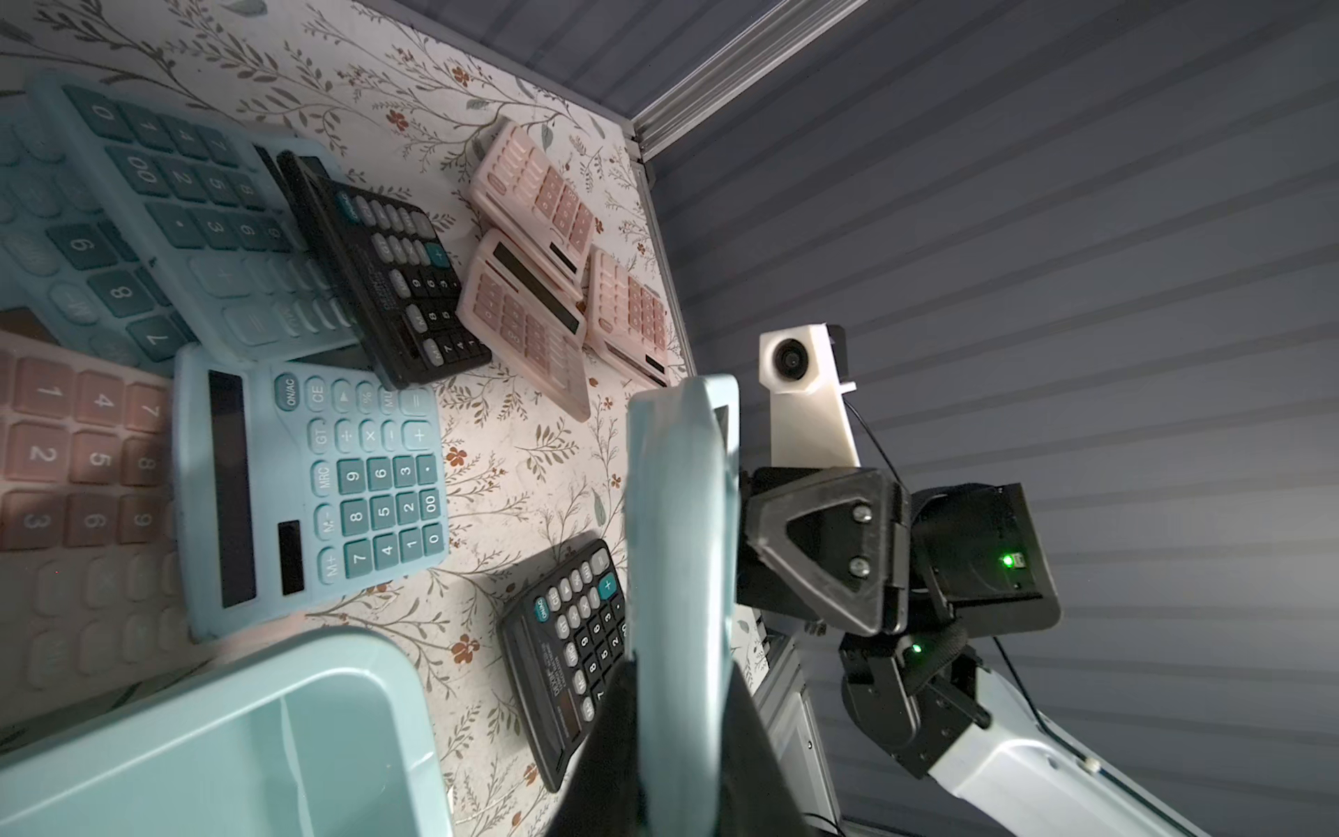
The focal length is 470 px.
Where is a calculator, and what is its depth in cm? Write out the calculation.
Location: (309, 475)
Endpoints: (176, 492), (444, 478)
Apparent span = √((444 − 176)² + (492 − 478)²) = 268 px
Physical span ≈ 13.7 cm
Depth = focal length × physical span / apparent span = 470 × 13.7 / 268 = 24.0 cm
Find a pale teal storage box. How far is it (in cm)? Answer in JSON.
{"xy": [286, 745], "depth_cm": 21.3}
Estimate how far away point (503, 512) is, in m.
0.368
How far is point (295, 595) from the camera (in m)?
0.230
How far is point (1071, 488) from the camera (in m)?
0.483
